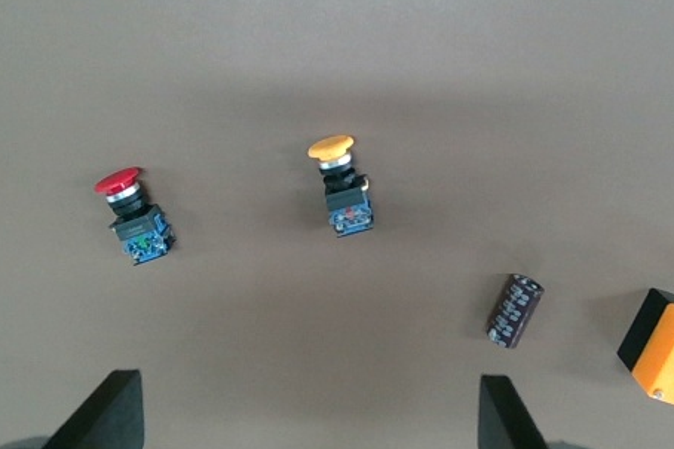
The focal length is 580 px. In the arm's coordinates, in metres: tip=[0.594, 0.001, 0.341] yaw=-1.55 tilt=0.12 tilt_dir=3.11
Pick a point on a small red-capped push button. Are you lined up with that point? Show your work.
Small red-capped push button: pixel (120, 180)
Going straight down, the gripper lands at: (339, 160)
Error right in the image ≈ -0.182 m
Error up in the image ≈ -0.016 m
Image right, in the arm's axes = (cos(yaw), sin(yaw)) = (cos(-1.55), sin(-1.55)) = (0.021, -1.000)
Image up, in the arm's axes = (-sin(yaw), cos(yaw)) = (1.000, 0.021)
Move = error right × image right + error up × image up = -0.182 × (0.021, -1.000) + (-0.016) × (1.000, 0.021) = (-0.020, 0.182) m
Target = tip + move = (0.594, 0.001) + (-0.020, 0.182) = (0.574, 0.183) m
Distance to move = √((-0.020)² + 0.182²) = 0.183 m
Lined up (within 0.02 m)? 0.183 ≥ 0.02, so no
